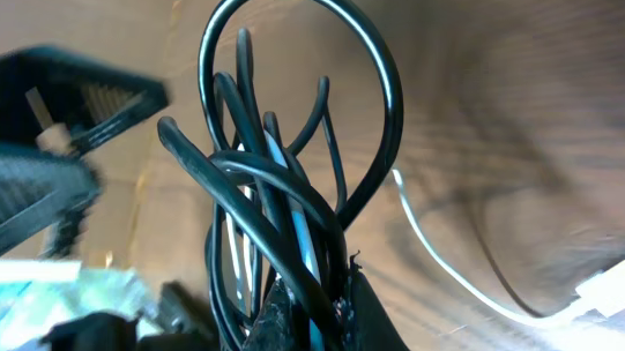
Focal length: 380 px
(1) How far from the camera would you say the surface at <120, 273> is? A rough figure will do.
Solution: 90 cm, roughly.
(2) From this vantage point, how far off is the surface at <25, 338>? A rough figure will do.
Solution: Around 80 cm.
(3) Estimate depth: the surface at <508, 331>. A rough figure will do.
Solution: Somewhere near 19 cm.
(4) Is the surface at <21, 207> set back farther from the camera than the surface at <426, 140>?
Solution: no
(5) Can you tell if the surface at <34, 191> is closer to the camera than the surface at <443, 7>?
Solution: yes
